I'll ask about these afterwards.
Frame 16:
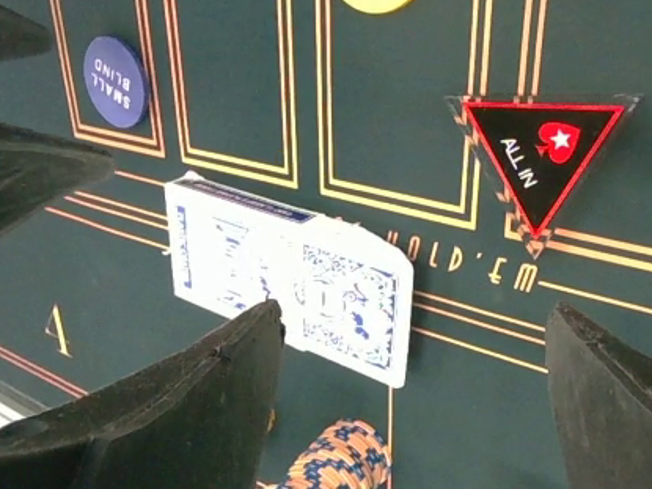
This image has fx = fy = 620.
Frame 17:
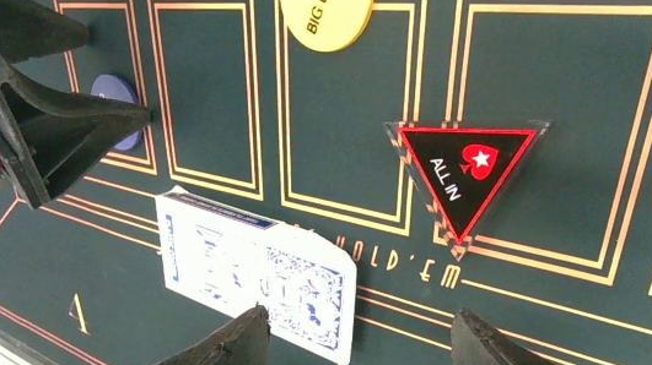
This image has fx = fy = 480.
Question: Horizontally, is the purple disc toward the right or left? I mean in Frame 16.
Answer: left

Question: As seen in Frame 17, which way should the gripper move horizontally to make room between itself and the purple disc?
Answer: right

